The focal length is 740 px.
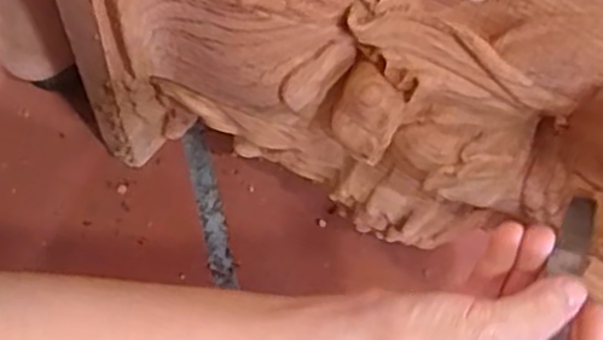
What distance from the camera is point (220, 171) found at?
606 millimetres

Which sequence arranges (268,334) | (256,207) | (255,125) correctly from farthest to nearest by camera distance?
(256,207), (255,125), (268,334)

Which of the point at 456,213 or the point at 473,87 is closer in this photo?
the point at 473,87

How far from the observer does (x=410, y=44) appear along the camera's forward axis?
1.165 feet

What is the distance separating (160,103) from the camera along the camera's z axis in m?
0.51

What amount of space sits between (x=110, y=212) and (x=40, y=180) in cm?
6.3

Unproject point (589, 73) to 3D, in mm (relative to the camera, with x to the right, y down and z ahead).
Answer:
(119, -40, 319)

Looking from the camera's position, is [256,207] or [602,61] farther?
[256,207]

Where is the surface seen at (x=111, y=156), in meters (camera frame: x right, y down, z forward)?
(-0.155, -0.011, 0.596)

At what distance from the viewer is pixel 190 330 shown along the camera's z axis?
30.0 centimetres

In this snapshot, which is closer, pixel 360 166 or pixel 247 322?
pixel 247 322

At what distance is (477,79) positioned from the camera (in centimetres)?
34.8

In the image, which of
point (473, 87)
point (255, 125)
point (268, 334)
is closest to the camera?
point (268, 334)

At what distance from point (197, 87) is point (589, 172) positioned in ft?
0.76

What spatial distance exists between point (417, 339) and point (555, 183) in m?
0.13

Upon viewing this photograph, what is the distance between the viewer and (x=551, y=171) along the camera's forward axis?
0.39 m

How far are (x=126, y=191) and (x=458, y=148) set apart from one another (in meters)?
0.30

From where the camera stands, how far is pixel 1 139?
594 mm

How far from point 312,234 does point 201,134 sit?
0.12 metres

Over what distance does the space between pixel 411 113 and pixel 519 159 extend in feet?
0.19

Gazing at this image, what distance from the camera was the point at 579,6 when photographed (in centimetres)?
30.9

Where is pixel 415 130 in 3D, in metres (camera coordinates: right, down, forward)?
(0.058, -0.020, 0.384)

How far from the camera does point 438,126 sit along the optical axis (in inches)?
14.73
